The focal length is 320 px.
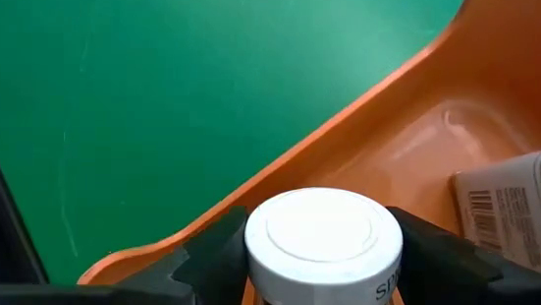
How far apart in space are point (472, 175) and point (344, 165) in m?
0.06

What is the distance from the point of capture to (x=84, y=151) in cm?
20.9

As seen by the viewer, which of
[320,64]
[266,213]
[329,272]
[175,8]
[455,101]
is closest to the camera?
[329,272]

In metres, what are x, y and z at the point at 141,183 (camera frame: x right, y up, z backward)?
(-0.077, -0.019, -0.195)

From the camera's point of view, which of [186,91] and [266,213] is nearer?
[266,213]

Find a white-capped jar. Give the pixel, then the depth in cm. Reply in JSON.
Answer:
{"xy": [324, 242], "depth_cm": 8.3}

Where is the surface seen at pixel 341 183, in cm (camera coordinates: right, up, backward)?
(3.6, -1.6, -16.0)

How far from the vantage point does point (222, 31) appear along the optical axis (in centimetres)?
19.5

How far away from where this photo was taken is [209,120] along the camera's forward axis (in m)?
0.19

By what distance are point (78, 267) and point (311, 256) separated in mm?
180

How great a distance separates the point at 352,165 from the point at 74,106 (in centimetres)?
18.3

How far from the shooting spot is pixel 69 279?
0.20 meters

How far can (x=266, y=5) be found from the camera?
19.0 centimetres

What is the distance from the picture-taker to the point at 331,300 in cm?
7.4

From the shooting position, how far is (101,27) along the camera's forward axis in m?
0.22

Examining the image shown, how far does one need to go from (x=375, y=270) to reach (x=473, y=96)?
0.12m

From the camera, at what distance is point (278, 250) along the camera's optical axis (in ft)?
0.27

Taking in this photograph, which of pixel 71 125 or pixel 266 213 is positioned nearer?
pixel 266 213

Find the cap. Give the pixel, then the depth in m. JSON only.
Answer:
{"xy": [382, 290], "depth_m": 0.077}
